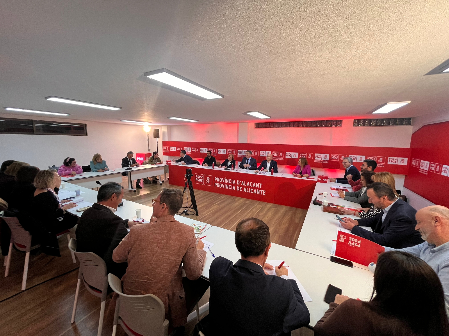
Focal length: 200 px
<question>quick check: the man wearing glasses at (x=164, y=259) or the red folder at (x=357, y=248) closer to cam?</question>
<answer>The man wearing glasses.</answer>
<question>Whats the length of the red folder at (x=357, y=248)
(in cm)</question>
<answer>32.6cm.</answer>
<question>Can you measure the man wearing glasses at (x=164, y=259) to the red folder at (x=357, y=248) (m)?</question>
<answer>1.402m.</answer>
